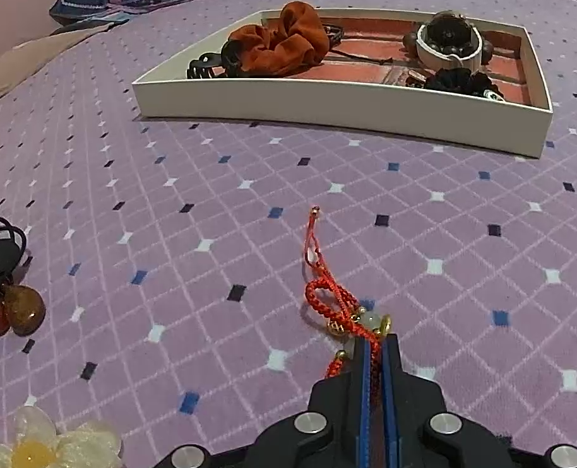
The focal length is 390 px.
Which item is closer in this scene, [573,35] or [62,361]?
[62,361]

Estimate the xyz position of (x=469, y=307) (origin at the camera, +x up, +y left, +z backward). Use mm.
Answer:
(-28, -68, -136)

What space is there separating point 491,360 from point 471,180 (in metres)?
0.114

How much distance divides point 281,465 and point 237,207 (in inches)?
6.19

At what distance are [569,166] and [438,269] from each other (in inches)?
5.22

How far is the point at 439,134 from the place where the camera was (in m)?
0.227

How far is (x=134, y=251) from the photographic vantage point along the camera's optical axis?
0.640ft

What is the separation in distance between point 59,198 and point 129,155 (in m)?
0.065

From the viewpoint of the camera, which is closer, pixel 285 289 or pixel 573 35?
pixel 285 289

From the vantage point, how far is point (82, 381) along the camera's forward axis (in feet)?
0.468

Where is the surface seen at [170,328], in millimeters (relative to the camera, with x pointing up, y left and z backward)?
(-38, 50, -154)

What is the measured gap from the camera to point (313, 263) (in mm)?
166

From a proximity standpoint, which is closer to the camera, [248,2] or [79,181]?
[79,181]

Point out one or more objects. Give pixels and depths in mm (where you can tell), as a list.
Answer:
- orange scrunchie (282,40): 352 mm
- white bangle (449,46)
- red cord bracelet (333,298)

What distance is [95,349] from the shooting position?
0.153 metres

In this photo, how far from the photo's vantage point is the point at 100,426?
0.414 ft

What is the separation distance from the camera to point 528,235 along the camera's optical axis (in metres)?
0.158

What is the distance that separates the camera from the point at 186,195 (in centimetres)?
22.5
